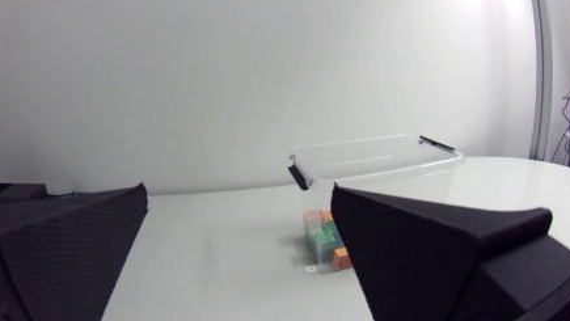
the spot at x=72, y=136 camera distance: 68.1 cm
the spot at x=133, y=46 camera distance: 65.3 cm
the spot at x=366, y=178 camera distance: 40.3 cm
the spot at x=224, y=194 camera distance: 78.3 cm
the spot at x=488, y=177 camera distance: 76.2 cm
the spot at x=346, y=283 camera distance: 44.4 cm
